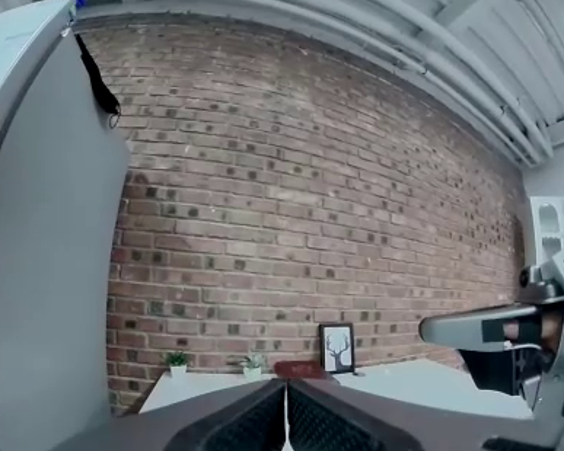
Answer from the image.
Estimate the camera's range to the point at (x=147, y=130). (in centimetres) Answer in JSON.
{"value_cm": 78.9}
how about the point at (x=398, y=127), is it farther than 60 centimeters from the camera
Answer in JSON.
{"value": true}
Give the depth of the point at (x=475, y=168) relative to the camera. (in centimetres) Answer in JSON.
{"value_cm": 140.3}
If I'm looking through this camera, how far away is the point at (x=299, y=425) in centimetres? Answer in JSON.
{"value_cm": 7.3}
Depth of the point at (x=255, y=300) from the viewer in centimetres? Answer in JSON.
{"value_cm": 74.9}
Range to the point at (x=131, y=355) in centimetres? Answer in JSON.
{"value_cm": 58.3}
